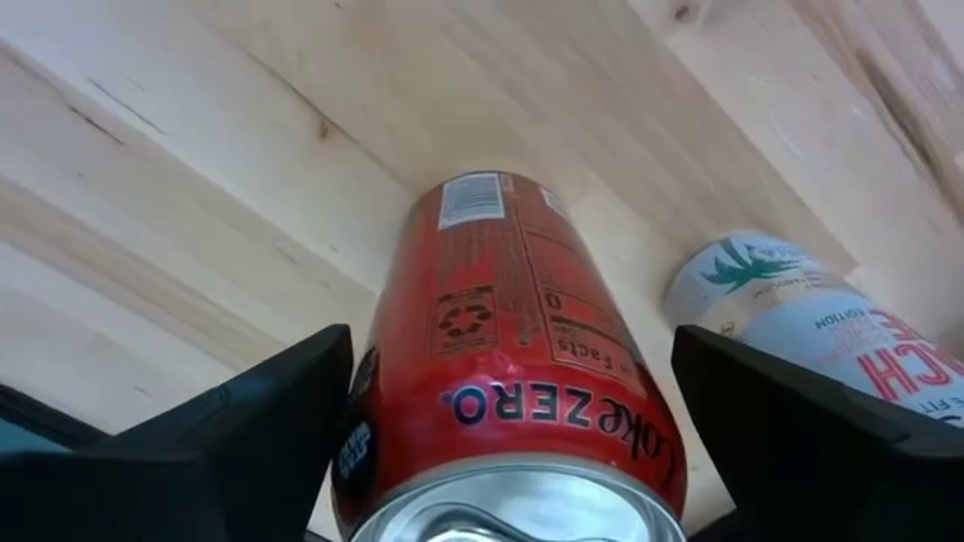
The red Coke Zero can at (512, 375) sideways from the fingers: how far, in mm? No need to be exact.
5 mm left

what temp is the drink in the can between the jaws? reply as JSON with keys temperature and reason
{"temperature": null, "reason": "can't tell from a photo"}

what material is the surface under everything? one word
Wood

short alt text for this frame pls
Gripper jaws around a red Coke Zero can

